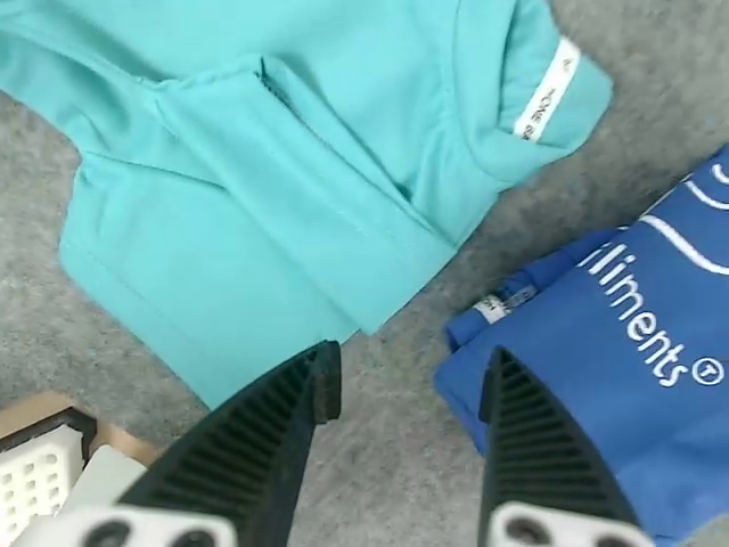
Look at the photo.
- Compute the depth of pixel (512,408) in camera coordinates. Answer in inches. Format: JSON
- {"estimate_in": 4}
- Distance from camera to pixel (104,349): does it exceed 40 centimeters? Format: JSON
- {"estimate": false}
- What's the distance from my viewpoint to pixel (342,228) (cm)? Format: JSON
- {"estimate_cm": 23}
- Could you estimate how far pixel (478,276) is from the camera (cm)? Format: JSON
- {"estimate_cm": 25}
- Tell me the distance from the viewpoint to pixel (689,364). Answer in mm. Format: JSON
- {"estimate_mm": 236}
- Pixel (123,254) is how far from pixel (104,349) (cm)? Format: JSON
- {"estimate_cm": 5}
